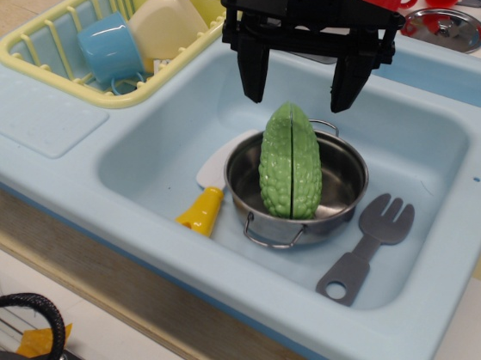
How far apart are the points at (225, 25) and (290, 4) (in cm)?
4.4
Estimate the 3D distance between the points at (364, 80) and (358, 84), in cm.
0.4
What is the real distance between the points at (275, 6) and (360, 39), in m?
0.05
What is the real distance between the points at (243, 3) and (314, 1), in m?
0.04
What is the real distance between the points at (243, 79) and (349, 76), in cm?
6.4
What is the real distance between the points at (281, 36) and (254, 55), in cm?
1.9
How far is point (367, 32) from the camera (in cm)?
30.0
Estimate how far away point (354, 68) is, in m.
0.30
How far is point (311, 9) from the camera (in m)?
0.28
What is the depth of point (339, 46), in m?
0.30
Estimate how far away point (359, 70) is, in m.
0.30
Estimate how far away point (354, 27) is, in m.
0.29
